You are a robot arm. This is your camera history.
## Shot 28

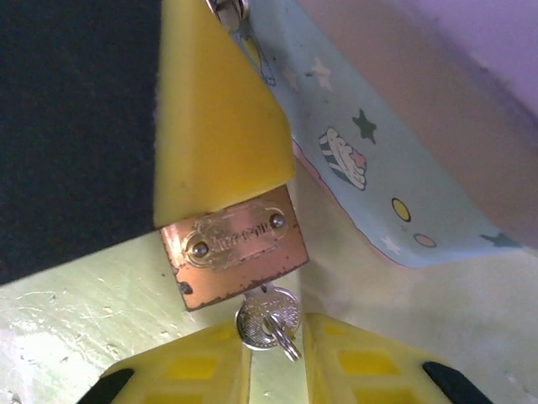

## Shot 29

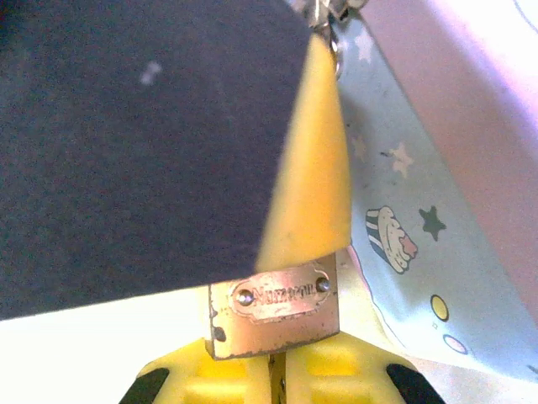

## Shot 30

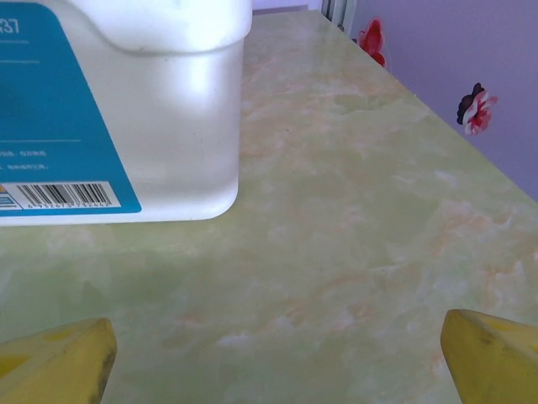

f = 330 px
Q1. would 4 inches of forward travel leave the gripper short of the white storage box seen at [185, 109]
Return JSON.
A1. {"result": false}

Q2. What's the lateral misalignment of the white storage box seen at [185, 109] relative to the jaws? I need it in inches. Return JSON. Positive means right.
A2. {"right_in": -1.4}

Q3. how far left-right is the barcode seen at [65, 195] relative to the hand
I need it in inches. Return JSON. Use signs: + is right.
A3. {"right_in": -4.0}

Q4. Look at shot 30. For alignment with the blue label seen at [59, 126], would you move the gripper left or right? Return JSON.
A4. {"result": "left"}

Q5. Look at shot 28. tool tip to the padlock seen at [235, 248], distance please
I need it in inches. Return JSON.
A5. {"result_in": 1.4}

